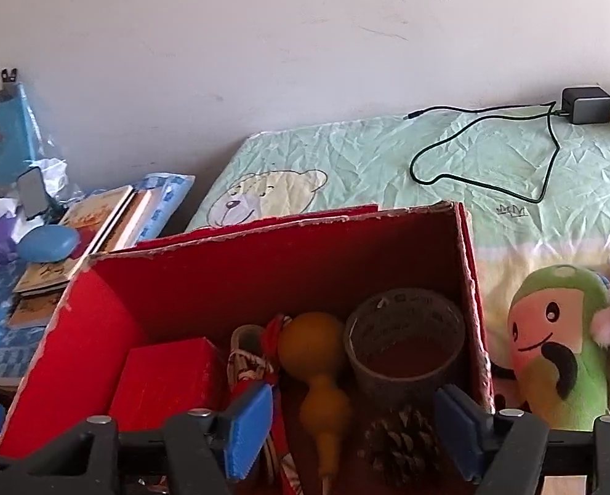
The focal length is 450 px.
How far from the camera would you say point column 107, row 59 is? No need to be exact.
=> I'd estimate 0.71 metres.
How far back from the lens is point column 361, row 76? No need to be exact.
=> Point column 361, row 76 sits about 0.64 metres away.
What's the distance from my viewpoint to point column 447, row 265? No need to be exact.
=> It's 0.31 metres away.
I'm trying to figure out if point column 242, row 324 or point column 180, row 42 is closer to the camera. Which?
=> Point column 242, row 324 sits closer.
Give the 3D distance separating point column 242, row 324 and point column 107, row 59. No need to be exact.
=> Estimated: 0.60 metres.
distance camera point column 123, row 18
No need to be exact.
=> About 0.65 metres from the camera.
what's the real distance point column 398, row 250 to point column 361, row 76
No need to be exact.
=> About 0.42 metres apart.
